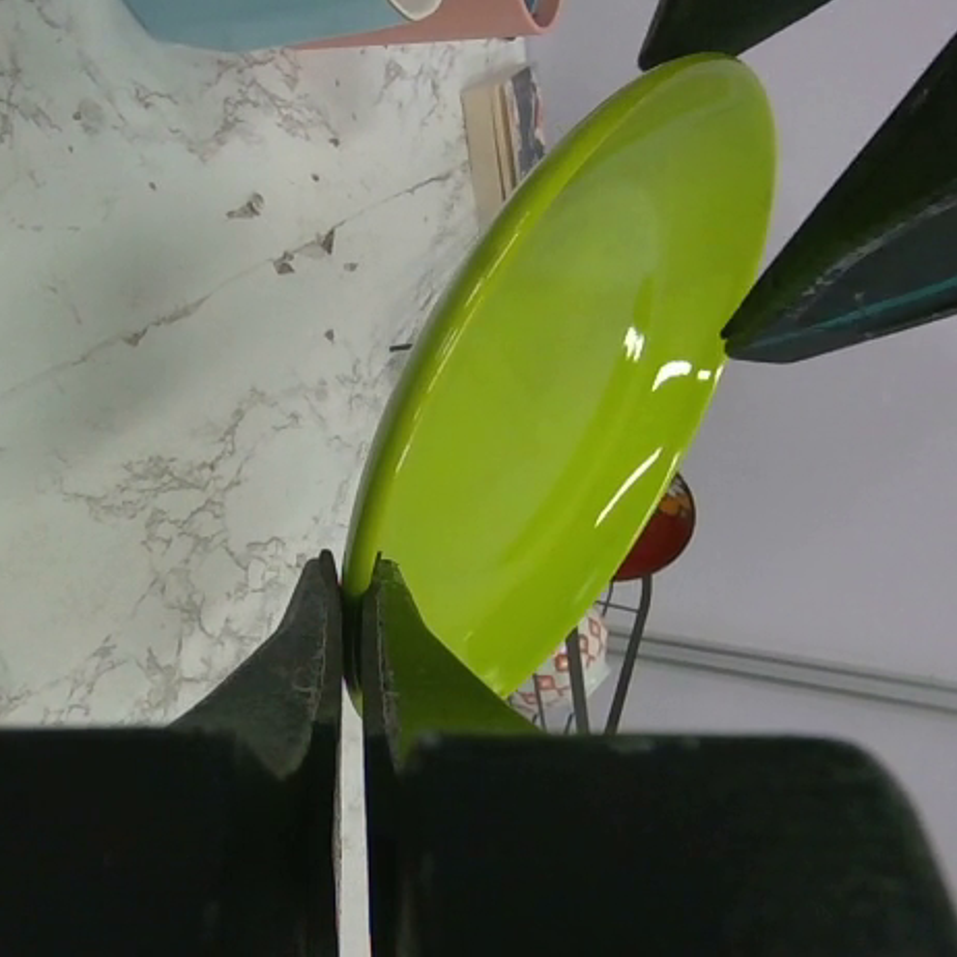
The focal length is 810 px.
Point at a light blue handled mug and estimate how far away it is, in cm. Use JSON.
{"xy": [210, 5], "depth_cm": 28.9}
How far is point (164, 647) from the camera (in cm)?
35.5
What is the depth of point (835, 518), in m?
0.77
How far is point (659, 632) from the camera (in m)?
0.92
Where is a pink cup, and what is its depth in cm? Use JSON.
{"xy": [485, 5], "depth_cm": 33.3}
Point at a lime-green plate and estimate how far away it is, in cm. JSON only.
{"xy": [549, 402], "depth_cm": 18.8}
